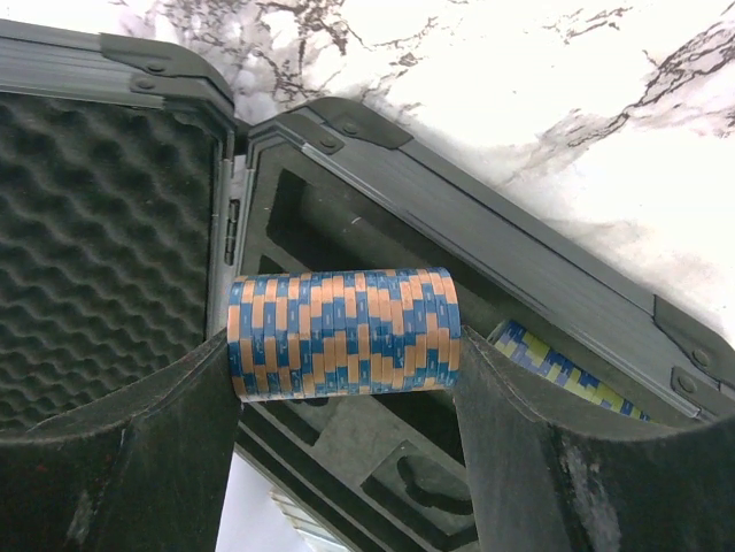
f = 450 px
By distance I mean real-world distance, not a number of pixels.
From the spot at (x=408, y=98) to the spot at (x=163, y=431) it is 15.7 centimeters.
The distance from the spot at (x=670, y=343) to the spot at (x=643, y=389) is 2.4 centimeters.
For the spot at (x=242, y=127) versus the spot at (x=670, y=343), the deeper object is the spot at (x=242, y=127).
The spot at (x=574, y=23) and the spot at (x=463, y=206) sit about 6.8 centimeters from each other.
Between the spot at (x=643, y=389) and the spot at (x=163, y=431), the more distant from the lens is the spot at (x=643, y=389).
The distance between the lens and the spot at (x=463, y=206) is 16.7 centimeters.
